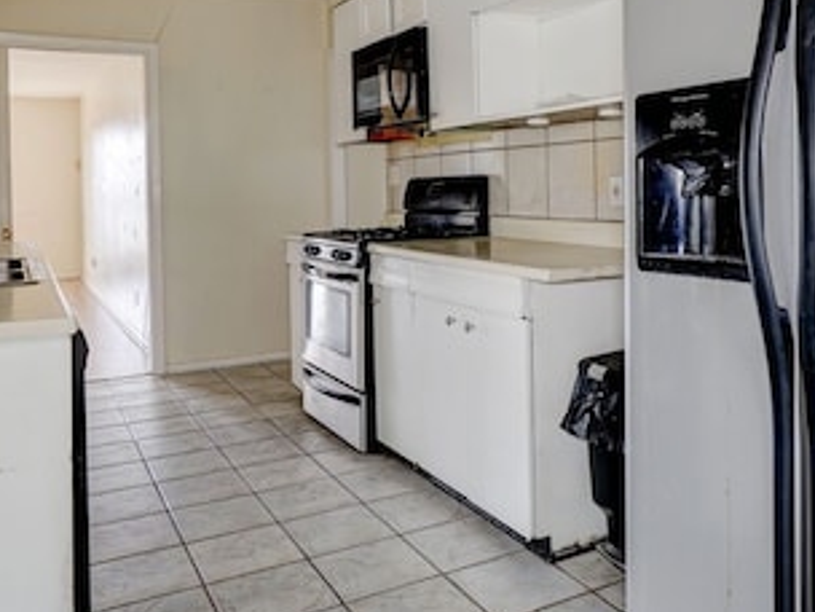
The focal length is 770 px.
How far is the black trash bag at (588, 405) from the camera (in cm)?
215.2
